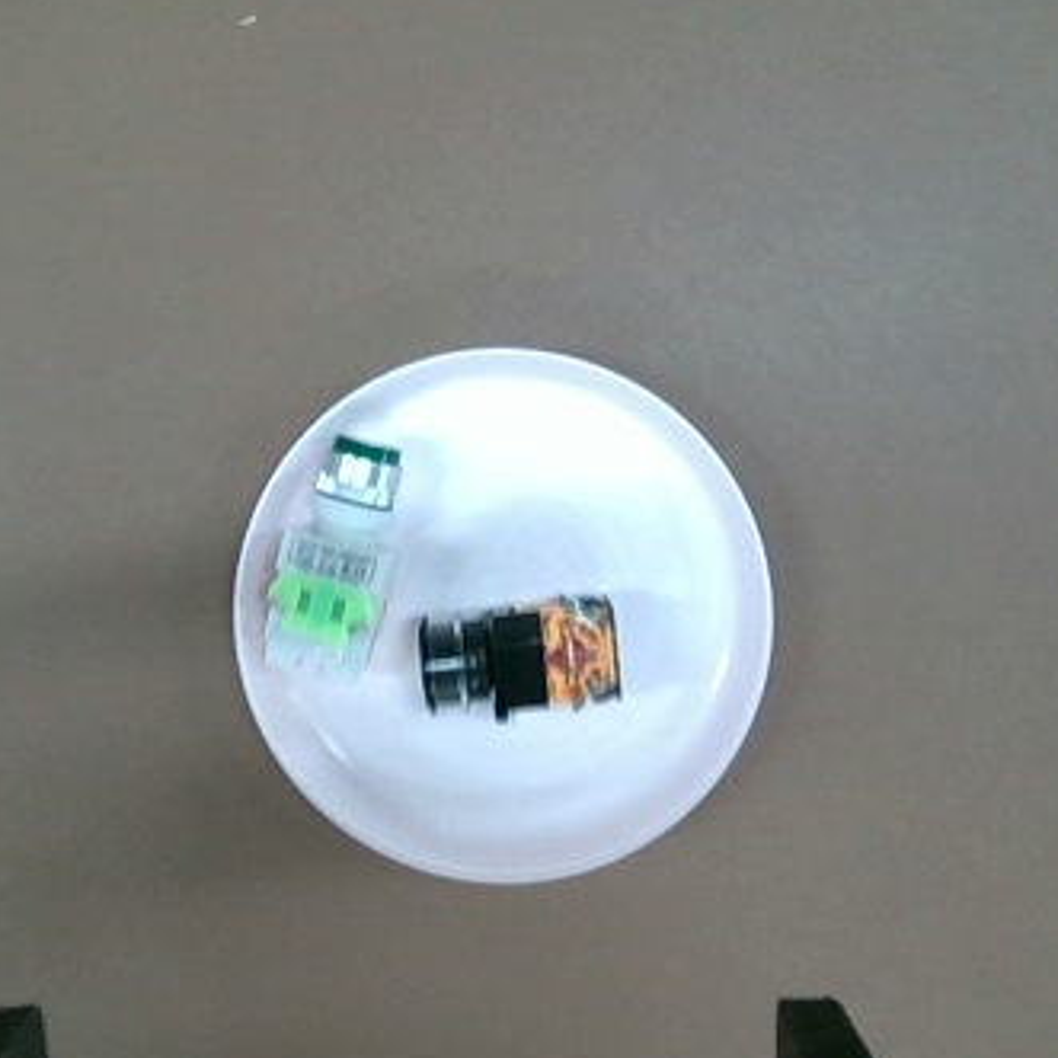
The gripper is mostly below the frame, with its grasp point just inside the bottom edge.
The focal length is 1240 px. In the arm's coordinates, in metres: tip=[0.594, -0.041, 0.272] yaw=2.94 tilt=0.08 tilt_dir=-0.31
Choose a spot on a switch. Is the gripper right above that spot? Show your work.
Switch: at (522, 660)
Going straight down, the gripper lands at: (512, 670)
Error right in the image ≈ 0.004 m
Error up in the image ≈ 0.003 m
Image right, in the arm's axes = (cos(yaw), sin(yaw)) = (cos(2.94), sin(2.94)) = (-0.980, 0.200)
Image up, in the arm's axes = (-sin(yaw), cos(yaw)) = (-0.200, -0.980)
Move = error right × image right + error up × image up = 0.004 × (-0.980, 0.200) + 0.003 × (-0.200, -0.980) = (-0.005, -0.002) m
Target = tip + move = (0.594, -0.041) + (-0.005, -0.002) = (0.589, -0.043) m
Distance to move = √((-0.005)² + (-0.002)²) = 0.005 m
Lined up (within 0.02 m)? 0.005 < 0.02, so yes
